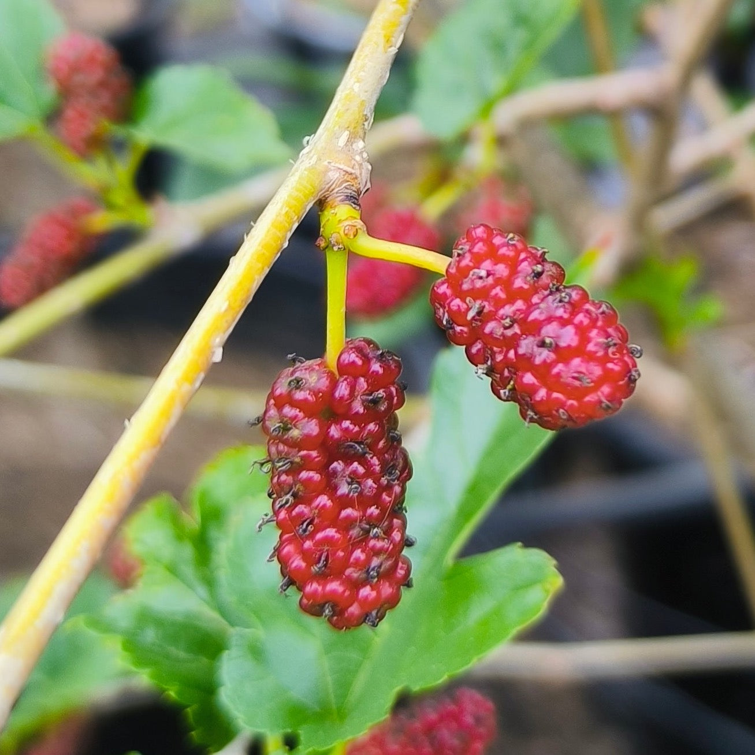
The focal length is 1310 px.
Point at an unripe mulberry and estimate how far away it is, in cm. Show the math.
Location: (341, 483)
Edges: (345, 345), (345, 628)
Span in pixels = 628 − 345 = 283 px
Physical span ≈ 2.2 cm
Depth = focal length × physical span ÷ span in pixels = 1310 × 2.2 ÷ 283 = 10.2 cm
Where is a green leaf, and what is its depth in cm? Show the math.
Location: (300, 655)
Edges: (134, 666), (550, 436)
Span in pixels = √((550 − 134)² + (666 − 436)²) = 475 px
Physical span ≈ 4.6 cm
Depth = focal length × physical span ÷ span in pixels = 1310 × 4.6 ÷ 475 = 12.7 cm
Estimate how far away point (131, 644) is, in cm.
13.0
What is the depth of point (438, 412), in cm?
14.3
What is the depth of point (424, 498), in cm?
13.4
